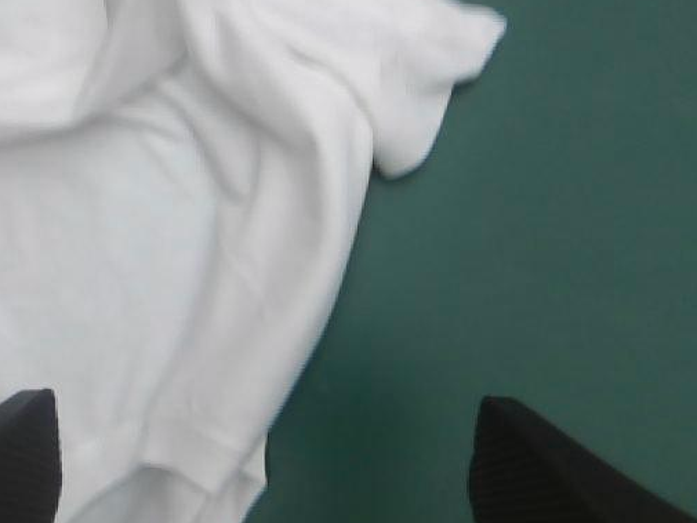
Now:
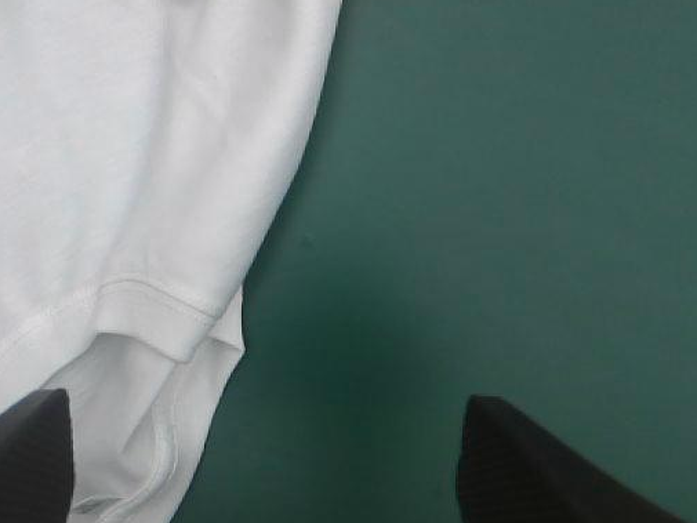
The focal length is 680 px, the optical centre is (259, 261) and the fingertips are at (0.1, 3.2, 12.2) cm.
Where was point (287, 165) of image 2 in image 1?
[312, 337]
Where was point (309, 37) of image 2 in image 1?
[336, 239]
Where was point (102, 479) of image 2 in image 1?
out of view
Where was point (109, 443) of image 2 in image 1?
out of view
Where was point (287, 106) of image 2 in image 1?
[315, 291]
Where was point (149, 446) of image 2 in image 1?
out of view
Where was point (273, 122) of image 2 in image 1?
[303, 302]
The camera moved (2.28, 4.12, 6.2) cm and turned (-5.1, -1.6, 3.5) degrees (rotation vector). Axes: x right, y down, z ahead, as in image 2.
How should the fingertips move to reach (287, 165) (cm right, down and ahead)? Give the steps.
In image 1: (312, 337)
Lens distortion: small
With the camera's turn undone = (312, 337) rotated by (5.1, 1.6, -3.5) degrees = (333, 272)
Shift in y = 272 - 165 = 107 px
Pixels from centre = 272 - 261 = 11 px
Depth = (focal length * move down - pixels from centre * move ahead) / shift = (680 * 4.12 - 11 * 6.2) / 107 = (2801.6 - 68.2) / 107 = 2733.4 / 107 = 25.5 cm
Right of the camera = (x - centre x) * depth / focal length = (287 - 259) * 25.5 / 680 = 1.1 cm
Down from the camera = (y - centre y) * depth / focal length = (165 - 261) * 25.5 / 680 = -3.6 cm
Offset = (right, down, depth) - fingertips = (1.1, -3.6, 25.5) - (0.1, 3.2, 12.2) = (1.0, -6.8, 13.3) cm
Between the fingers? no
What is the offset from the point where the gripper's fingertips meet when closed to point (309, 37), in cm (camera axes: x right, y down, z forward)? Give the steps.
In image 1: (336, 239)
Lens distortion: small
With the camera's turn undone = (336, 239) rotated by (5.1, 1.6, -3.5) degrees = (353, 173)
Shift in y = 173 - 37 = 136 px
Pixels from centre = 173 - 261 = -88 px
Depth = (focal length * move down - pixels from centre * move ahead) / shift = (680 * 4.12 - (-88) * 6.2) / 136 = (2801.6 - (-545.6)) / 136 = 3347.2 / 136 = 24.6 cm
Right of the camera = (x - centre x) * depth / focal length = (309 - 259) * 24.6 / 680 = 1.8 cm
Down from the camera = (y - centre y) * depth / focal length = (37 - 261) * 24.6 / 680 = -8.1 cm
Offset = (right, down, depth) - fingertips = (1.8, -8.1, 24.6) - (0.1, 3.2, 12.2) = (1.7, -11.3, 12.4) cm
Between the fingers? no
